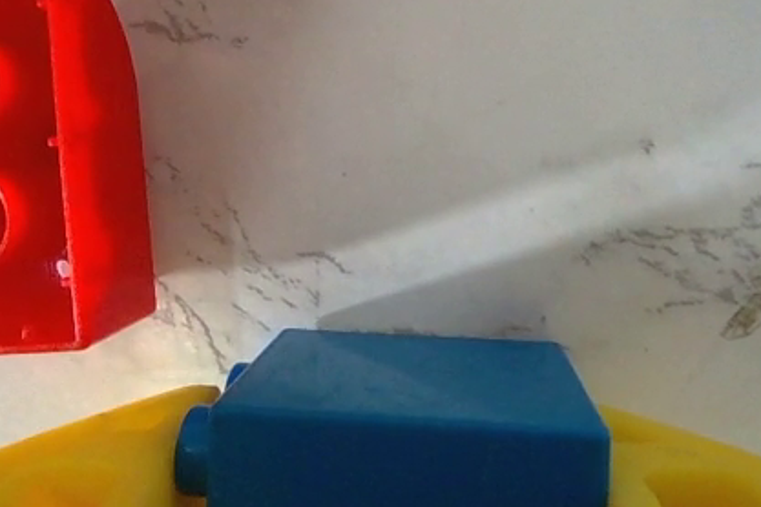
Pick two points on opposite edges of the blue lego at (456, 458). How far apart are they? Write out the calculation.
Physical size ≈ 4.3 cm
Edge pixels: (176, 458), (608, 458)
Size in the image = 608 − 176 = 432 px
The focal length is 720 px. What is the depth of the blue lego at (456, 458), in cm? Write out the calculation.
Distance = focal length × physical size ÷ size in the image = 720 × 4.3 ÷ 432 = 7.2 cm
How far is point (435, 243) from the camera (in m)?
0.099
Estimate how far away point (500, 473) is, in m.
0.067
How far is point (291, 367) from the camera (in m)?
0.082
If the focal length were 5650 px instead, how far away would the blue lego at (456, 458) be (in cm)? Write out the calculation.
Distance = focal length × physical size ÷ size in the image = 5650 × 4.3 ÷ 432 = 56.2 cm
